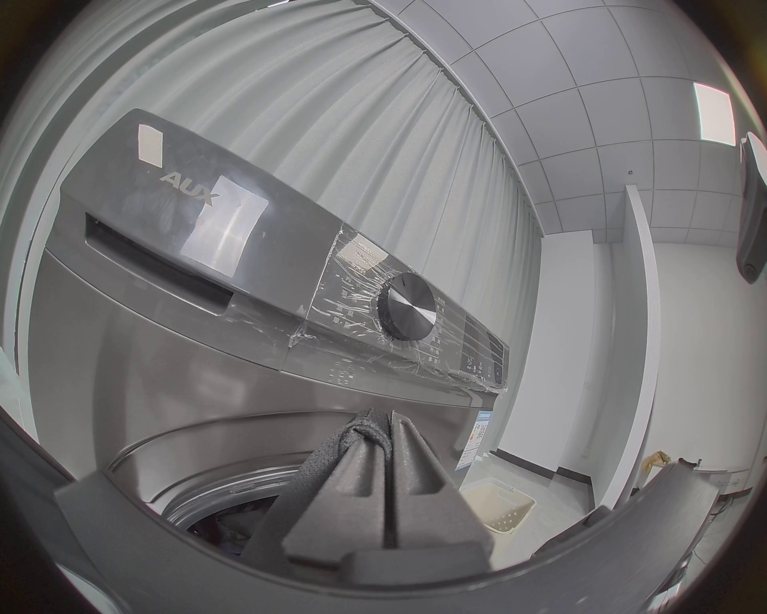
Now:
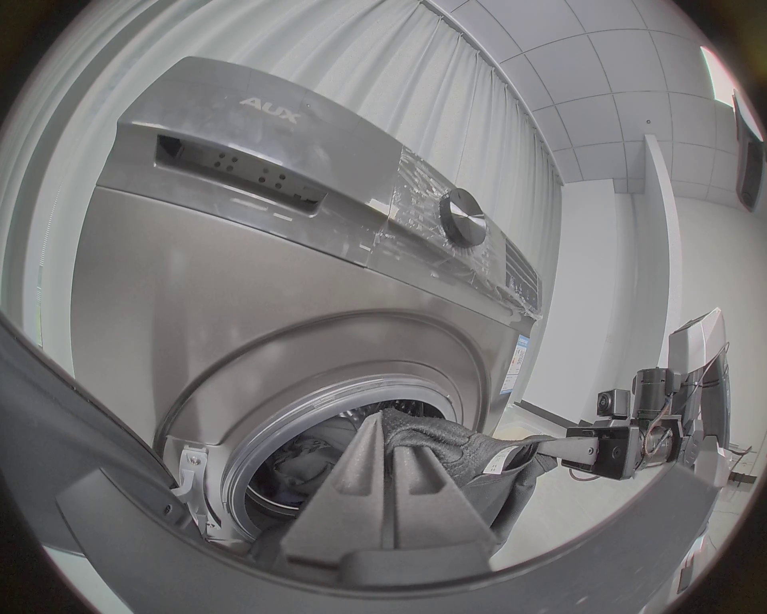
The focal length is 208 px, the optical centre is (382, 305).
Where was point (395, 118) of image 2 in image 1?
[381, 167]
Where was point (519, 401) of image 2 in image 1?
[495, 450]
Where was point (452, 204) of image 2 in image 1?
[393, 293]
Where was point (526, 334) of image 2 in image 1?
[488, 408]
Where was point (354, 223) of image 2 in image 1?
[266, 324]
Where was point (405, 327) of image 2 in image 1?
[333, 423]
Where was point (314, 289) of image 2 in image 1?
[224, 390]
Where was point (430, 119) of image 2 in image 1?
[416, 171]
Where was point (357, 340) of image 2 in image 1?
[276, 435]
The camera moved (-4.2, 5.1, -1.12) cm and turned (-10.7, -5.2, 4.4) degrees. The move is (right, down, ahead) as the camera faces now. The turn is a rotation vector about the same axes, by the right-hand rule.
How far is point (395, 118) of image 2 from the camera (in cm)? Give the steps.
Same point in image 1: (381, 167)
Lens distortion: too large to triangulate
Depth ≈ 70.7 cm
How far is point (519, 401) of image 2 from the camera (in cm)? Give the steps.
Same point in image 1: (495, 450)
Lens distortion: too large to triangulate
Depth ≈ 209.0 cm
